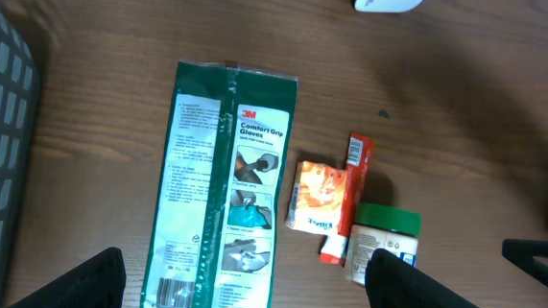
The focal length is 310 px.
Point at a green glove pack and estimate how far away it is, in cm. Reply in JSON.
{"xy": [207, 283], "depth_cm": 32.2}
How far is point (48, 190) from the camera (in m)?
0.321
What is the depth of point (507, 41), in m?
0.432
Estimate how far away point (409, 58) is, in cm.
40.5
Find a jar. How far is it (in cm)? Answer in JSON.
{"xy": [387, 225], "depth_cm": 30.8}
